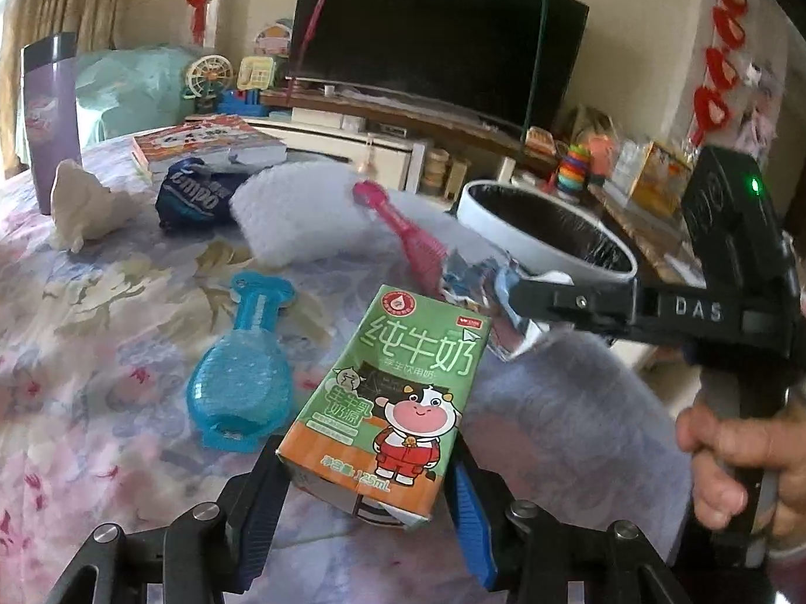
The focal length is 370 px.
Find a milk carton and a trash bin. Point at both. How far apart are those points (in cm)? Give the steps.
Milk carton: at (390, 400), depth ~ 11.4 cm
Trash bin: at (548, 225), depth ~ 38.4 cm
Gap across the image ~ 26.9 cm
Depth gap = 38.4 - 11.4 = 27.0 cm
Straight-line distance = sqrt(gap across the image**2 + depth gap**2) = sqrt(26.9**2 + 27.0**2) = 38.1 cm
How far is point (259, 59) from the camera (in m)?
1.18
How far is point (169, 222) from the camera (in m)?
0.23
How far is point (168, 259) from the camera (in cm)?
22.0
